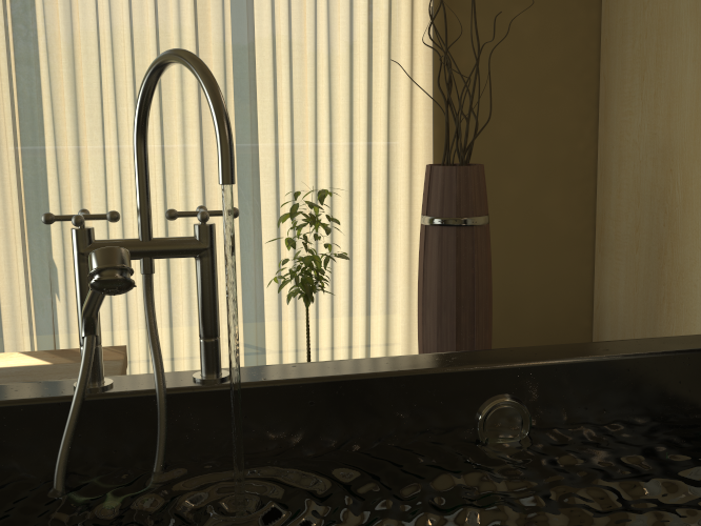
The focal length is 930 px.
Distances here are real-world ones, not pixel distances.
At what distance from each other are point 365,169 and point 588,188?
3.08 feet

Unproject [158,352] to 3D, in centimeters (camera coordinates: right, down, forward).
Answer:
(-27, 13, 132)

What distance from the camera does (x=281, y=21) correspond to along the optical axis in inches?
134

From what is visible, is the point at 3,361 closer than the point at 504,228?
Yes

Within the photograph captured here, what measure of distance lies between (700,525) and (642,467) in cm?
20

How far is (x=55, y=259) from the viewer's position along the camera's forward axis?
3398mm

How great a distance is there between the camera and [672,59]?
10.3 ft

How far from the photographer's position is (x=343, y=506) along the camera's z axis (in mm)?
1168

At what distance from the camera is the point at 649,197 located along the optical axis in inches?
131

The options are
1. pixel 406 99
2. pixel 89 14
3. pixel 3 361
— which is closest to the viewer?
pixel 3 361

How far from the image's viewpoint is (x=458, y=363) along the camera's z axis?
1418mm

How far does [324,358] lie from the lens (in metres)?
3.62

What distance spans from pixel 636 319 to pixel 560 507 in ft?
8.04

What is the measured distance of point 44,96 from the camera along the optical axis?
3307 millimetres

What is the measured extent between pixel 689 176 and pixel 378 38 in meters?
1.23

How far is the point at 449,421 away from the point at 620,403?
28cm

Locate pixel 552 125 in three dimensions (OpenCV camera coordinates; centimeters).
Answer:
(80, -55, 369)

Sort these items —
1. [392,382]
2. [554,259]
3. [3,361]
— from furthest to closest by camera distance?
[554,259] > [3,361] > [392,382]

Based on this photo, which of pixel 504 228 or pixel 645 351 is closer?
pixel 645 351

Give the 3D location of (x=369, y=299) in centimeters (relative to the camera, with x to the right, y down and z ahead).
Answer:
(8, 14, 361)

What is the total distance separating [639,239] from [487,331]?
0.86 m

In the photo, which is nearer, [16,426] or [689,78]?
[16,426]

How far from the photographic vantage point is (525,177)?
12.1 ft
